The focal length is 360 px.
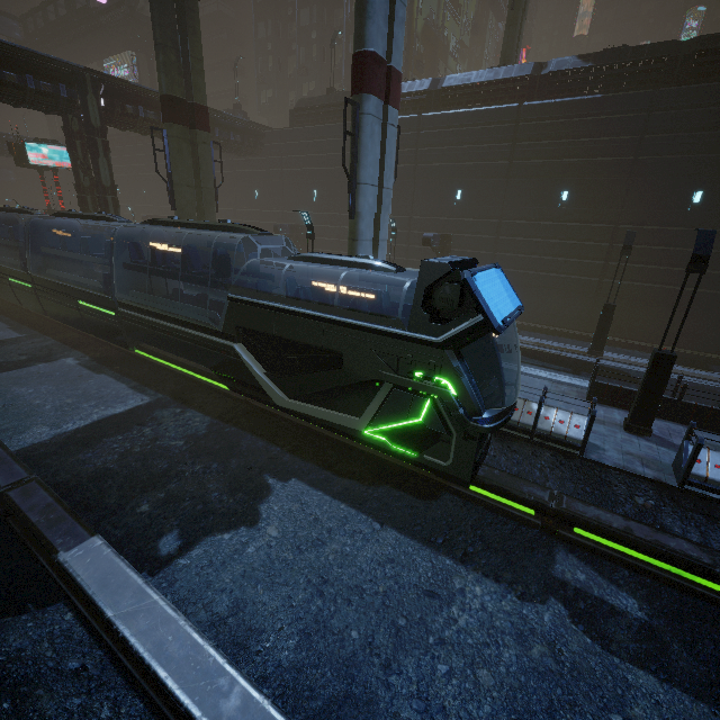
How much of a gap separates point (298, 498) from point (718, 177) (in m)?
23.1

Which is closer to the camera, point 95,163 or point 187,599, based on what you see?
point 187,599

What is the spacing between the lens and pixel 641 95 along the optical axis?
17.2m

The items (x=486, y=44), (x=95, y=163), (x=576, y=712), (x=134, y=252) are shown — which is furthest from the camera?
(x=486, y=44)

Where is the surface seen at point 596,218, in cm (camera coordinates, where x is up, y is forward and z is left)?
(767, 1956, -1287)

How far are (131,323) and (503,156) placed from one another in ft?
69.7

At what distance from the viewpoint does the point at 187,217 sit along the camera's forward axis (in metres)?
18.0

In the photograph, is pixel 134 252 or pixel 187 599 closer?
pixel 187 599

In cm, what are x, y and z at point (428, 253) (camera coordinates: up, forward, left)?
(735, 2489, -471)

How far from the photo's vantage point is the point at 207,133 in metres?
17.8

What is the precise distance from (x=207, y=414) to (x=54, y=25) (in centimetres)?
5874

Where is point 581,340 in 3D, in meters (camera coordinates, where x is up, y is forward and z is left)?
(1.07, 19.56, -12.01)

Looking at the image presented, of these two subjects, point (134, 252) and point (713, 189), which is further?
point (713, 189)

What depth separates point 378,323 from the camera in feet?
26.0

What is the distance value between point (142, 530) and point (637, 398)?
13141 millimetres

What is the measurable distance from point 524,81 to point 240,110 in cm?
2406

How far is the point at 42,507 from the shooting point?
729 centimetres

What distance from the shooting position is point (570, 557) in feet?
25.3

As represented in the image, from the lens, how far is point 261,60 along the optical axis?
3909 centimetres

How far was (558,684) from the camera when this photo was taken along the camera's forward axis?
5.52 meters

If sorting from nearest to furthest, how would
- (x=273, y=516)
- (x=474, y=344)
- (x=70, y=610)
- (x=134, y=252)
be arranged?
(x=70, y=610)
(x=273, y=516)
(x=474, y=344)
(x=134, y=252)

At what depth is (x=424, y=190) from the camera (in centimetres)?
2406

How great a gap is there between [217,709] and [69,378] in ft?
47.6
